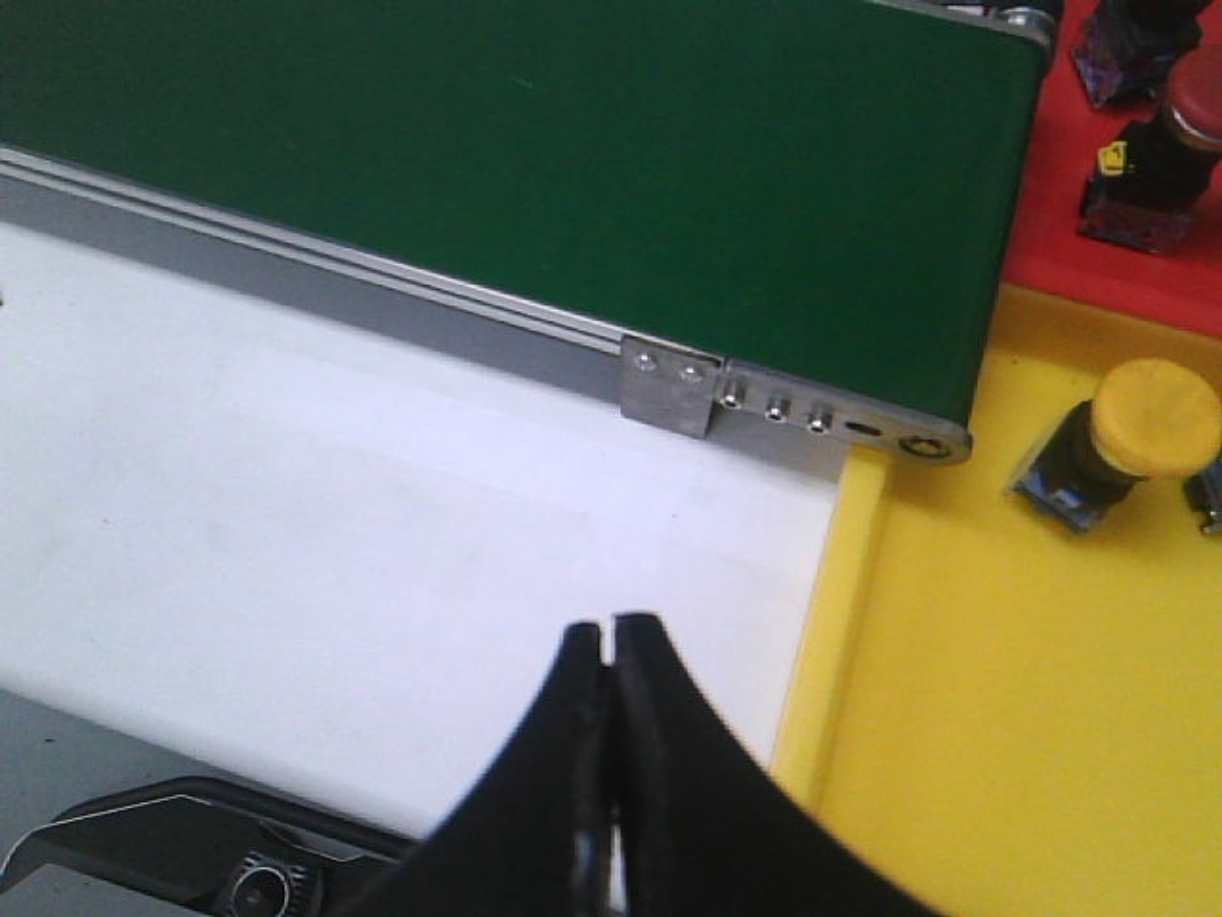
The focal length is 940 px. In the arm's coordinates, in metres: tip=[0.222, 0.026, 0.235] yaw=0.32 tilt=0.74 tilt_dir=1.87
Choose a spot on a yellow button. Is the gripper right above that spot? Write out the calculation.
Yellow button: at (1156, 415)
Going straight down, the gripper lands at: (619, 773)
Offset right in the picture ≈ 0.161 m
Offset up in the picture ≈ 0.095 m
Picture right, in the arm's axes = (cos(yaw), sin(yaw)) = (cos(0.32), sin(0.32)) = (0.949, 0.315)
Picture up, in the arm's axes = (-sin(yaw), cos(yaw)) = (-0.315, 0.949)
Move = offset right · picture right + offset up · picture up = 0.161 · (0.949, 0.315) + 0.095 · (-0.315, 0.949) = (0.123, 0.141) m
New position = tip + move = (0.222, 0.026) + (0.123, 0.141) = (0.345, 0.167) m
Length of the move = √(0.123² + 0.141²) = 0.187 m
Lined up (within 0.02 m)? 0.187 ≥ 0.02, so no
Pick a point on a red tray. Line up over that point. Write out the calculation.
Red tray: at (1159, 287)
Going straight down, the gripper lands at: (619, 773)
Offset right in the picture ≈ 0.221 m
Offset up in the picture ≈ 0.180 m
Picture right, in the arm's axes = (cos(yaw), sin(yaw)) = (cos(0.32), sin(0.32)) = (0.949, 0.315)
Picture up, in the arm's axes = (-sin(yaw), cos(yaw)) = (-0.315, 0.949)
Move = offset right · picture right + offset up · picture up = 0.221 · (0.949, 0.315) + 0.180 · (-0.315, 0.949) = (0.153, 0.240) m
New position = tip + move = (0.222, 0.026) + (0.153, 0.240) = (0.375, 0.266) m
Length of the move = √(0.153² + 0.240²) = 0.285 m
Lined up already (within 0.02 m)? 0.285 ≥ 0.02, so no
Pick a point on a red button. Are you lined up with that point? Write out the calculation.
Red button: at (1194, 85)
Going straight down, the gripper lands at: (619, 773)
Offset right in the picture ≈ 0.199 m
Offset up in the picture ≈ 0.213 m
Picture right, in the arm's axes = (cos(yaw), sin(yaw)) = (cos(0.32), sin(0.32)) = (0.949, 0.315)
Picture up, in the arm's axes = (-sin(yaw), cos(yaw)) = (-0.315, 0.949)
Move = offset right · picture right + offset up · picture up = 0.199 · (0.949, 0.315) + 0.213 · (-0.315, 0.949) = (0.122, 0.265) m
New position = tip + move = (0.222, 0.026) + (0.122, 0.265) = (0.344, 0.291) m
Length of the move = √(0.122² + 0.265²) = 0.292 m
Lined up (within 0.02 m)? 0.292 ≥ 0.02, so no
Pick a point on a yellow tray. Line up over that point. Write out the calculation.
Yellow tray: at (1003, 730)
Going straight down, the gripper lands at: (619, 773)
Offset right in the picture ≈ 0.131 m
Offset up in the picture ≈ 0.011 m
Picture right, in the arm's axes = (cos(yaw), sin(yaw)) = (cos(0.32), sin(0.32)) = (0.949, 0.315)
Picture up, in the arm's axes = (-sin(yaw), cos(yaw)) = (-0.315, 0.949)
Move = offset right · picture right + offset up · picture up = 0.131 · (0.949, 0.315) + 0.011 · (-0.315, 0.949) = (0.121, 0.052) m
New position = tip + move = (0.222, 0.026) + (0.121, 0.052) = (0.343, 0.078) m
Length of the move = √(0.121² + 0.052²) = 0.132 m
Lined up already (within 0.02 m)? 0.132 ≥ 0.02, so no
